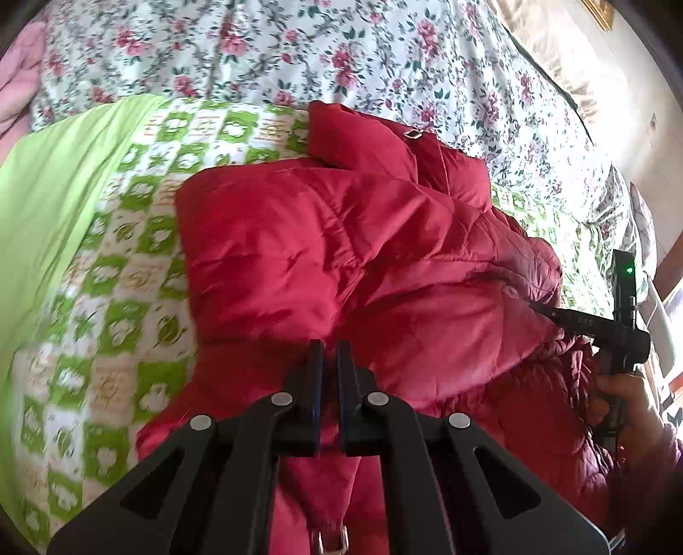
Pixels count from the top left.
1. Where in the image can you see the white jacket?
Not visible.
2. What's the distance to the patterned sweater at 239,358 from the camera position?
Not found.
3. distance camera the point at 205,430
Approximately 6.1 cm.
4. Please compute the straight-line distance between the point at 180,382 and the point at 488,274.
Approximately 23.0 cm.
